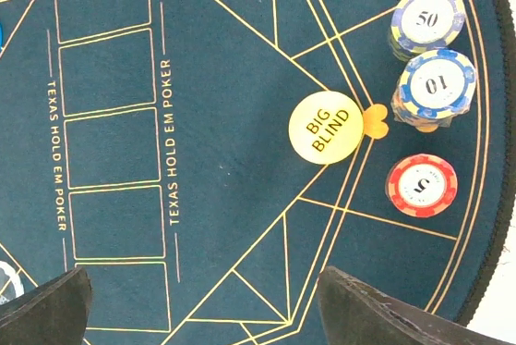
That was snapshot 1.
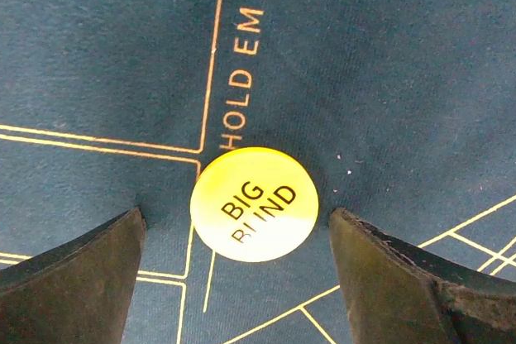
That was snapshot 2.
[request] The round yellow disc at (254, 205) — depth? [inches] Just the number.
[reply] 5.5
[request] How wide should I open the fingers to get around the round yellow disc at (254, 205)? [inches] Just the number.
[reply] 2.0
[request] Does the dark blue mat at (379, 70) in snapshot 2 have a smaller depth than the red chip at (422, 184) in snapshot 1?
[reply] yes
